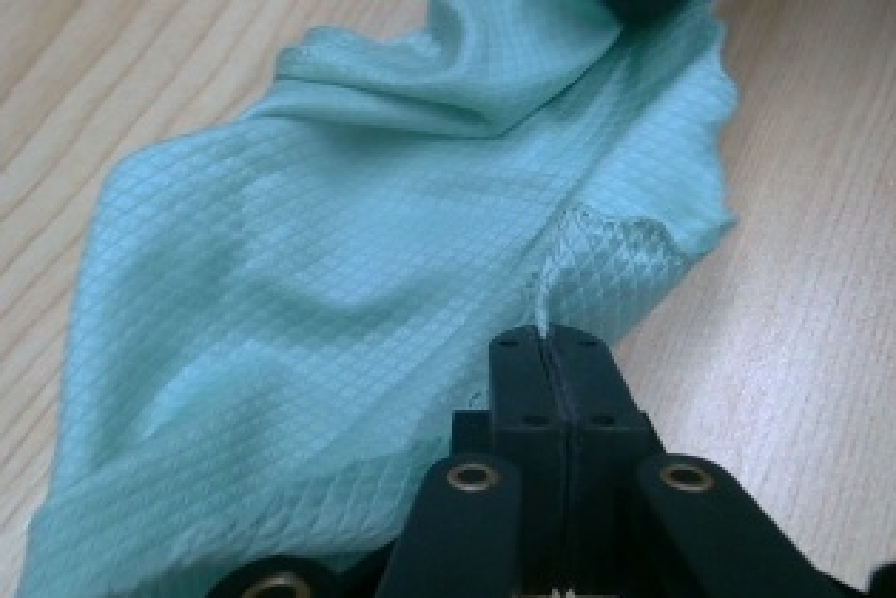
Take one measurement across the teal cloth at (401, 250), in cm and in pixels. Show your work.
Physical span ≈ 14.9 cm
Edges: (52, 489), (722, 32)
Span in the image = √((722 - 52)² + (489 - 32)²) = 811 px
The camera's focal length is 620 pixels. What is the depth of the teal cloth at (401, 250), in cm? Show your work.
Depth = focal length · physical span / span in the image = 620 · 14.9 / 811 = 11.4 cm
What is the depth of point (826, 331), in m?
0.136
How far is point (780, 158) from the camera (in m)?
0.150
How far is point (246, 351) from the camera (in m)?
0.105
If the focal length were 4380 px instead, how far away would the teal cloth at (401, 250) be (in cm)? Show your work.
Depth = focal length · physical span / span in the image = 4380 · 14.9 / 811 = 80.5 cm
